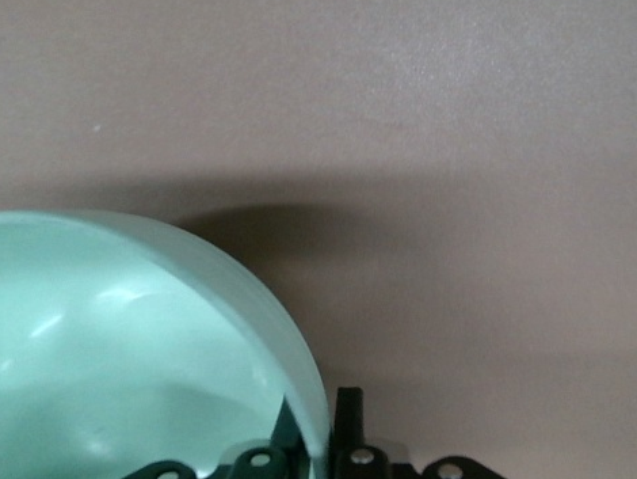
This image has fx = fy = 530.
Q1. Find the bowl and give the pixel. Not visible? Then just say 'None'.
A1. 99,361

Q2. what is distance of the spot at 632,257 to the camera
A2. The distance between the lens and the spot at 632,257 is 0.161 metres.

